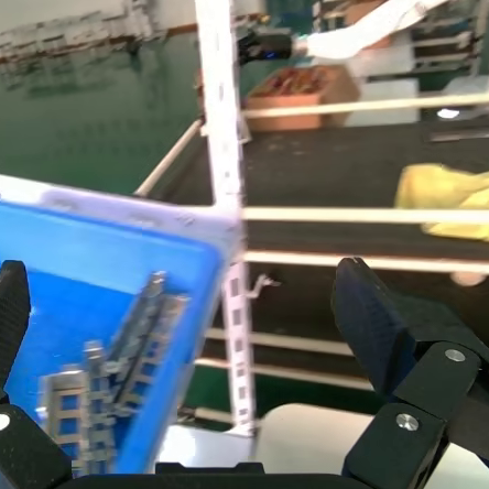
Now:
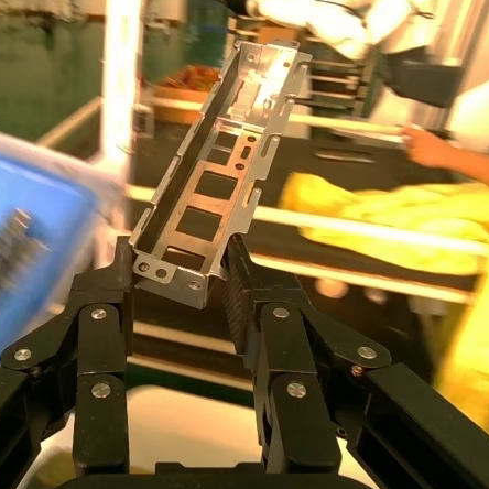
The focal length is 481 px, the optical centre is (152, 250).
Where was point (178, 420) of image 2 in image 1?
[322, 436]
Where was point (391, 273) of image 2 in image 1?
out of view
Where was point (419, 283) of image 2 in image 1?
out of view
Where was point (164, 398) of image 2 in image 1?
[305, 415]
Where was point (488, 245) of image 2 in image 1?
out of view
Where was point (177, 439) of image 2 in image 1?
[323, 455]
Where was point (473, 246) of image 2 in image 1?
out of view
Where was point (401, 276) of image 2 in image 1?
out of view
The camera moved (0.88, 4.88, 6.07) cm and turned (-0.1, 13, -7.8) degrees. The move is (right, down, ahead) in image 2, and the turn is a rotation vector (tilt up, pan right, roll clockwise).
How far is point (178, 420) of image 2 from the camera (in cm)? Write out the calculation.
In image 1: (322, 436)
Lens distortion: small
Corrected for the turn = (322, 436) rotated by (0.1, -13, 7.8) degrees = (182, 440)
Disparity in y = 440 - 420 = 20 px
Pixels from centre = 440 - 250 = 190 px
Depth = (focal length * move down - pixels from centre * move ahead) / disparity = (481 * 4.88 - 190 * 6.07) / 20 = (2347.28 - 1153.3) / 20 = 1193.98 / 20 = 59.7 cm
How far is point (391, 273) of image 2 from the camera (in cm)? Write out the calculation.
In image 1: out of view, so can't triangulate
Depth ≈ 93.8 cm
